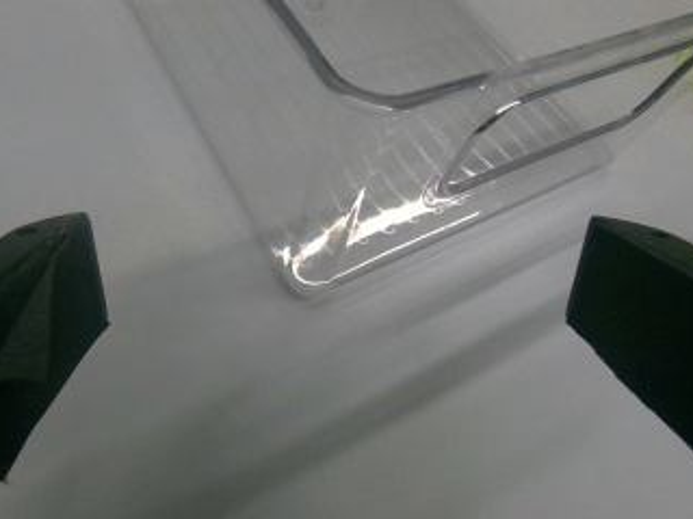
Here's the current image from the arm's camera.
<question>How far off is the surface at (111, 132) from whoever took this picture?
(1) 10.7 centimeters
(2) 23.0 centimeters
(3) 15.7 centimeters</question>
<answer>(3) 15.7 centimeters</answer>
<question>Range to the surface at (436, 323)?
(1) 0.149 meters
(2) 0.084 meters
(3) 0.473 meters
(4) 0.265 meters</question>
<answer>(1) 0.149 meters</answer>
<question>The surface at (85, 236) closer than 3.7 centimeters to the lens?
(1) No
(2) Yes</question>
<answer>(1) No</answer>
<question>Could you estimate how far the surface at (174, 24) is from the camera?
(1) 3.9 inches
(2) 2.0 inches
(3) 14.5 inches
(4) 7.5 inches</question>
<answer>(4) 7.5 inches</answer>
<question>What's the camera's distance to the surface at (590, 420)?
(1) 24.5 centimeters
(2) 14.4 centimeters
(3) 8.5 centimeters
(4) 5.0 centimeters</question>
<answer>(2) 14.4 centimeters</answer>
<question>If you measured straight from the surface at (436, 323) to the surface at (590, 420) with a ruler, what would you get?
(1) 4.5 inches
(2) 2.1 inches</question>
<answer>(2) 2.1 inches</answer>
